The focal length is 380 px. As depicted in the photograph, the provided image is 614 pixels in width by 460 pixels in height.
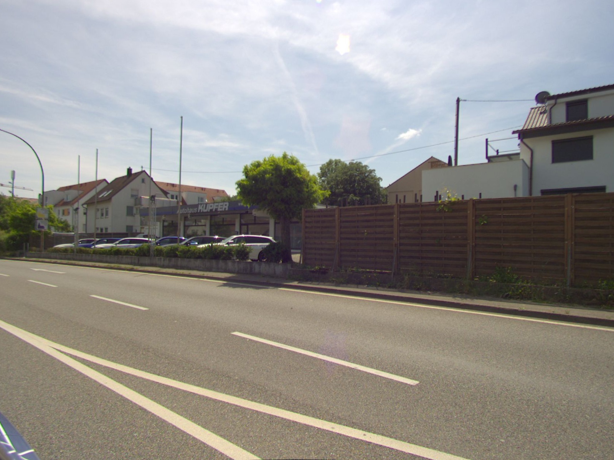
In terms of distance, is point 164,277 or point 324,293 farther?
point 164,277

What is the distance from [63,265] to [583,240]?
25.0 meters

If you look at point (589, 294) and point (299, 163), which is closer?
point (589, 294)

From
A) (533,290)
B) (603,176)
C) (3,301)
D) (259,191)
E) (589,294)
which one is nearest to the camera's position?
(589,294)

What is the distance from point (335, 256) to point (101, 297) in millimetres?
6348

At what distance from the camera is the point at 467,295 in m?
8.51

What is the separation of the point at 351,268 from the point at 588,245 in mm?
5500

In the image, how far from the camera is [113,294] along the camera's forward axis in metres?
10.1

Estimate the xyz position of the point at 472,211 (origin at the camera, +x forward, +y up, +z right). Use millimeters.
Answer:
(8932, 412, 3813)

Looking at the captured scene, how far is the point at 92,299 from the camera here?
30.4 ft

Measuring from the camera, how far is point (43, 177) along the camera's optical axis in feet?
99.7

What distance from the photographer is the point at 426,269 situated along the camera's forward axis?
956 centimetres

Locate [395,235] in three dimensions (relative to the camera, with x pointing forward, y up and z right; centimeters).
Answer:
(1011, -14, 231)

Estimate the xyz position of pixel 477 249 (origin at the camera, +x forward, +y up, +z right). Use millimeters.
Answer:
(8871, -443, 3906)

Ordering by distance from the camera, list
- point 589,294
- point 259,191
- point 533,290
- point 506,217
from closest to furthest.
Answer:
point 589,294
point 533,290
point 506,217
point 259,191

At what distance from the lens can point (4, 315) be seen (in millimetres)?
7420

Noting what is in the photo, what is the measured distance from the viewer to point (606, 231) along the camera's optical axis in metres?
7.41

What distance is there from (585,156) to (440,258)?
15030mm

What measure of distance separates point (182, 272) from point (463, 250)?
11011 millimetres

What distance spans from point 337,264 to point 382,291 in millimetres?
2137

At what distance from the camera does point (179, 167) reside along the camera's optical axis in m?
18.6

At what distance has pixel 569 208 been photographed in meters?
7.77

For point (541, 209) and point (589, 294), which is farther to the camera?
point (541, 209)
